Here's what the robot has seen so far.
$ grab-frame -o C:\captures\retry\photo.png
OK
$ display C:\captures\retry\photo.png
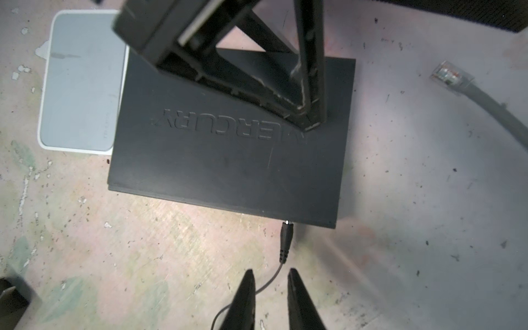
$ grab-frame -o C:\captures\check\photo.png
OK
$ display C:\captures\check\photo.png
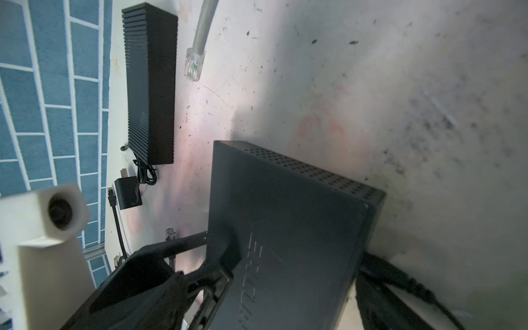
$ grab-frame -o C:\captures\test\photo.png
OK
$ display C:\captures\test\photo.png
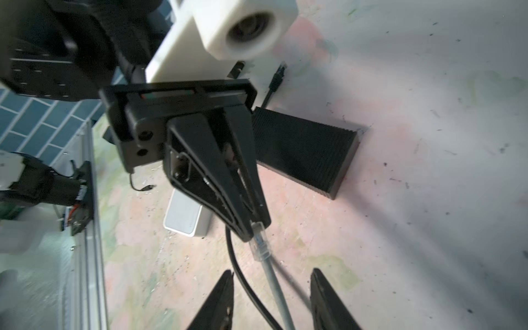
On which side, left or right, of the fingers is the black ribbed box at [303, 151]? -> right
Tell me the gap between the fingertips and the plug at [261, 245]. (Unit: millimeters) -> 19
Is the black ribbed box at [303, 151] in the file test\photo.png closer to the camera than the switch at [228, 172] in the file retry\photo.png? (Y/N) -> N
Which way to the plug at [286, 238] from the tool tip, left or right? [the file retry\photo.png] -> right
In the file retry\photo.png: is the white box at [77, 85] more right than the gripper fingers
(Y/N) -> N
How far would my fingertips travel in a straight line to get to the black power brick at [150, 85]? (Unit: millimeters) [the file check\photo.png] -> 193
